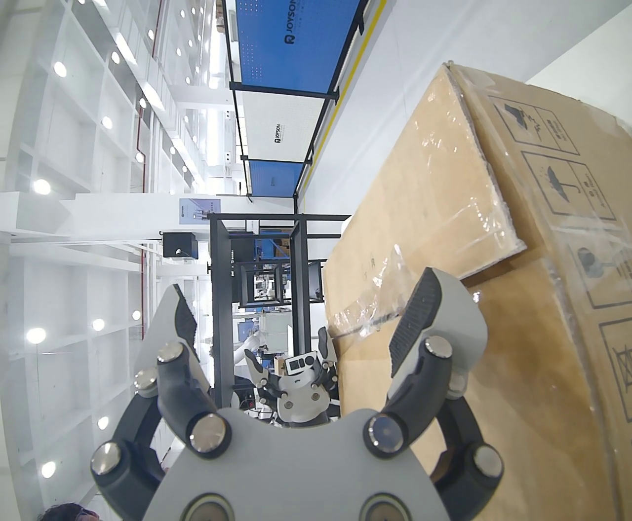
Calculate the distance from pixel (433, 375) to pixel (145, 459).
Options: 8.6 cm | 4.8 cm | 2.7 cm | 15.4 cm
8.6 cm
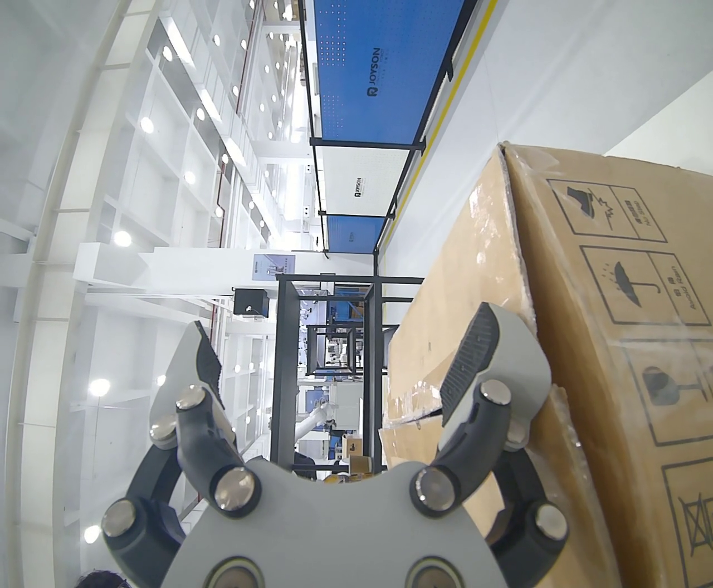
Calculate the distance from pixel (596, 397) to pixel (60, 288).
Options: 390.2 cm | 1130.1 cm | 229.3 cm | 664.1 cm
390.2 cm
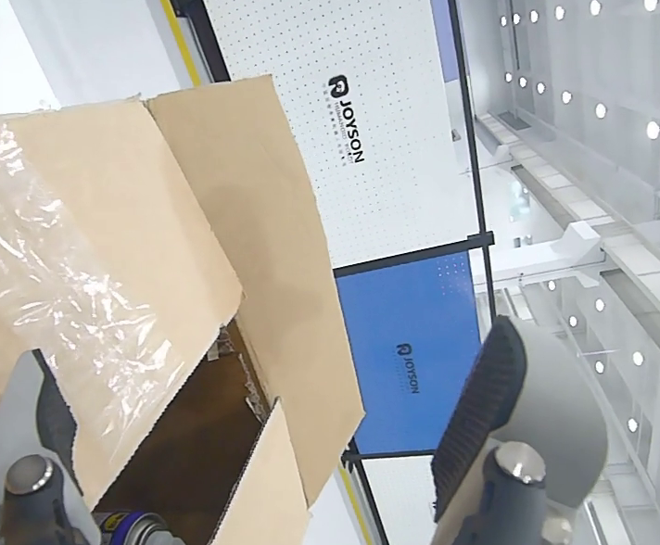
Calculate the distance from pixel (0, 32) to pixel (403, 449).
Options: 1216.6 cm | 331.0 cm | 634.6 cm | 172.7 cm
331.0 cm
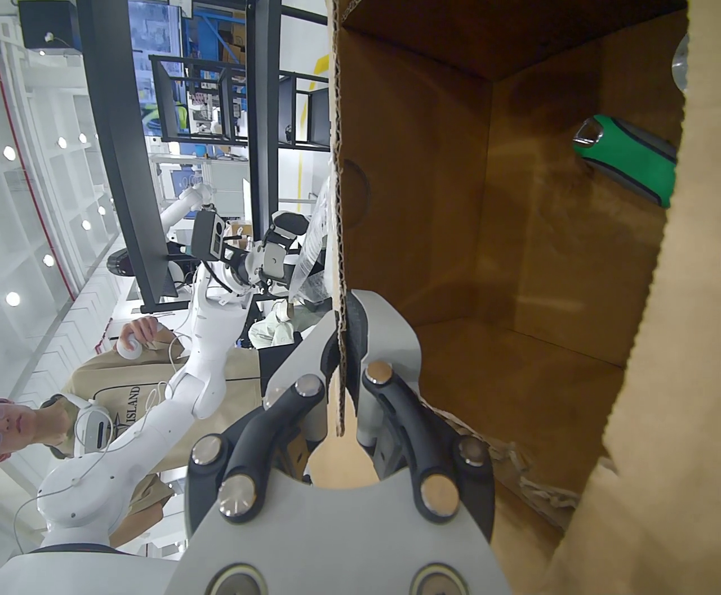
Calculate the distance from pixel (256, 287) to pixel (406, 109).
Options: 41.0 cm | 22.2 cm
41.0 cm
